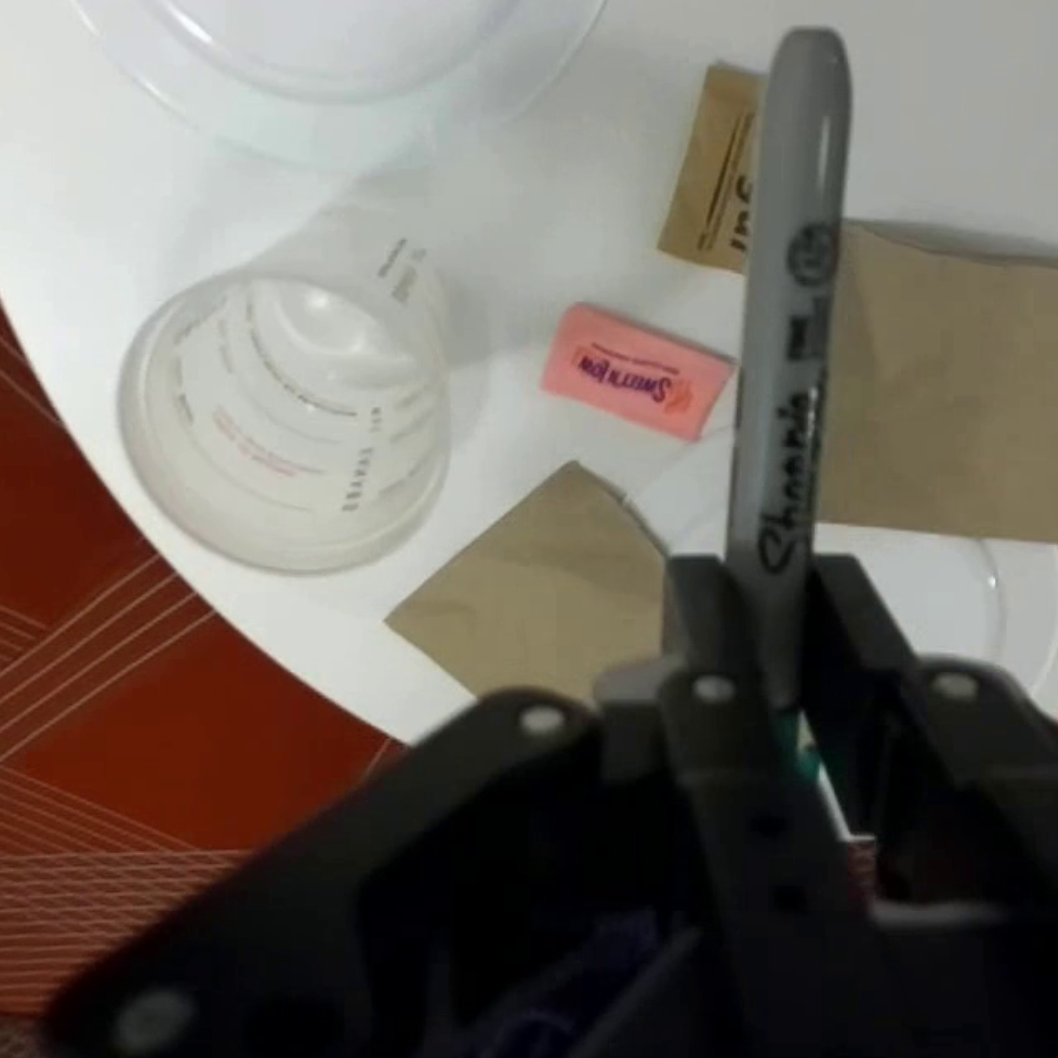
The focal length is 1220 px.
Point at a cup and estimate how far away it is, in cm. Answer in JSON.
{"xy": [282, 418], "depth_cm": 41.3}
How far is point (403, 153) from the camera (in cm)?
40.6
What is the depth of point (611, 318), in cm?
42.6
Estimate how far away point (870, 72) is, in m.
0.387
